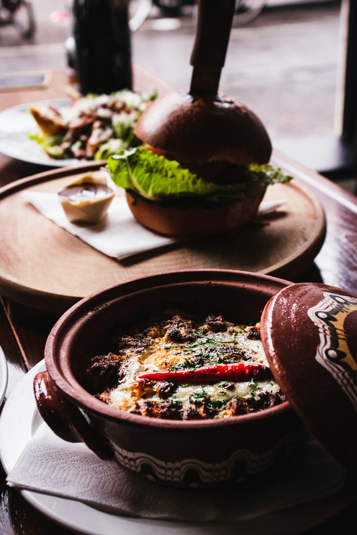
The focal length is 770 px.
Prompt: What's the camera's distance to the baked egg dish @ (186, 370)? (in centimeters) Number only.
Response: 46.9

Prompt: How broad is the brown ceramic pot @ (154, 434)? (in centimeters) Number only.
Response: 15.4

Prompt: teleop here, will the burger @ (195, 165) fit between the pads at 7 cm open? (yes/no)
Response: no

Prompt: Farther one, the brown ceramic pot @ (154, 434) or the salad greens @ (180, 179)?
Response: salad greens

Prompt: Depth to the burger @ (195, 165), please. (in centimeters) Number only.
Response: 70.8

